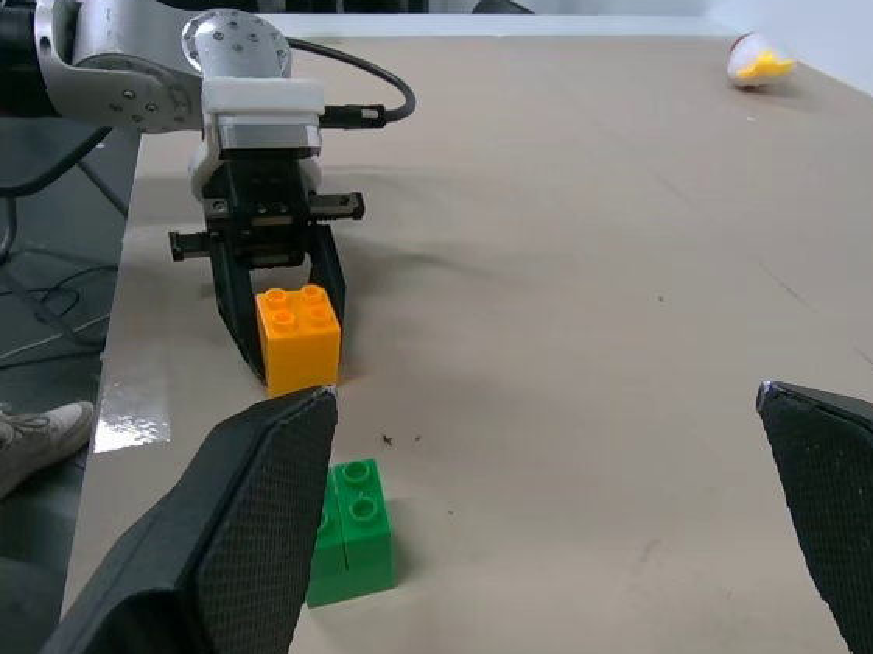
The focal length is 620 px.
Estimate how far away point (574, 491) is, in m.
0.252
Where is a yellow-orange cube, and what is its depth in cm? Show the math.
Position in the image: (299, 326)
Opposite edges: (262, 344), (339, 332)
Size in pixels = sqrt((339 - 262)^2 + (344 - 332)^2) = 78 px
Actual size: about 3.1 cm
Depth = focal length * actual size / size in pixels = 620 * 3.1 / 78 = 24.6 cm
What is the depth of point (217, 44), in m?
0.301
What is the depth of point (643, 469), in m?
0.264
